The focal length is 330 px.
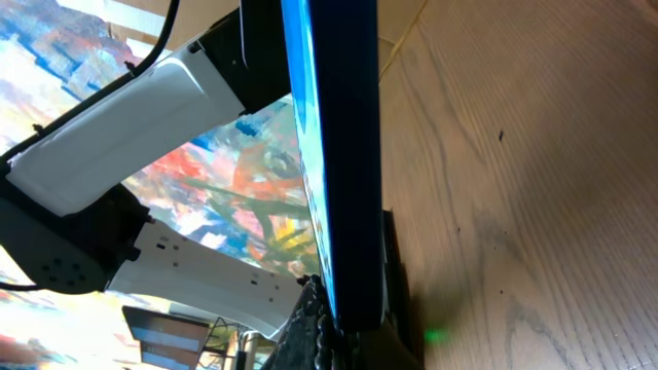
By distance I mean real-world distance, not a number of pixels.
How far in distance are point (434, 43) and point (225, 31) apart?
47.3 cm

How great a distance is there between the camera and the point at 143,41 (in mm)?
753

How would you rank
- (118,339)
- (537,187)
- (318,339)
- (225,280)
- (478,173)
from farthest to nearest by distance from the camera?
(118,339) → (478,173) → (225,280) → (537,187) → (318,339)

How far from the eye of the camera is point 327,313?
75 millimetres

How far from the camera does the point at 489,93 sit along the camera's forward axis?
0.411 metres

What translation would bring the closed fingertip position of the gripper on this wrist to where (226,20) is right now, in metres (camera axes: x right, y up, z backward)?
(-0.061, 0.135, -0.109)

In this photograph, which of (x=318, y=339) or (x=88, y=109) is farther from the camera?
(x=88, y=109)

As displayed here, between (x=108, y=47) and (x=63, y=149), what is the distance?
2.248 ft

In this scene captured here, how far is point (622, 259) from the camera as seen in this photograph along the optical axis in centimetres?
23.5

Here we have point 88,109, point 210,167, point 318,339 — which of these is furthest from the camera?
point 210,167

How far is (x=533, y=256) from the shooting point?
0.302 meters

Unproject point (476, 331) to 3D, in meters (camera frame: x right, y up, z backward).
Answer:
(0.154, -0.152, -0.339)

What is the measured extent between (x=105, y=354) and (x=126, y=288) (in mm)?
2659

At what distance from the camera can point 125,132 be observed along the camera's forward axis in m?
0.234

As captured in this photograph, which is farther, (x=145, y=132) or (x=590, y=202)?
(x=590, y=202)

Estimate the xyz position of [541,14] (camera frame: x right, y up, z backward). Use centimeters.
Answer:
(23.7, 18.5, -36.3)

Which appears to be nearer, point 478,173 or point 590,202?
point 590,202

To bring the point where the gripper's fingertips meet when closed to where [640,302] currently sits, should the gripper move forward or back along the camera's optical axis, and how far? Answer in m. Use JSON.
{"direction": "forward", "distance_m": 0.125}

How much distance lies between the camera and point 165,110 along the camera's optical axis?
0.749 ft

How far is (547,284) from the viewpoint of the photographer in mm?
282

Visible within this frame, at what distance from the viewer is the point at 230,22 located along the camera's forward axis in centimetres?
20.3

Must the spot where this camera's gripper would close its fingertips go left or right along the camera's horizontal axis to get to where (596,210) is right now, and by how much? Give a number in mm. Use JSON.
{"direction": "right", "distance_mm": 213}

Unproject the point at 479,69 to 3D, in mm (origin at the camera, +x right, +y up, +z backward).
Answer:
(205, 152, -442)

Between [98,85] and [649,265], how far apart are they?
3.435 ft

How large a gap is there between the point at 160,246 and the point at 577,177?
0.388 meters

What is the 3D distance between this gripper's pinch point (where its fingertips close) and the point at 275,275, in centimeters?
31.3

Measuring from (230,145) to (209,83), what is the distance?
0.781m
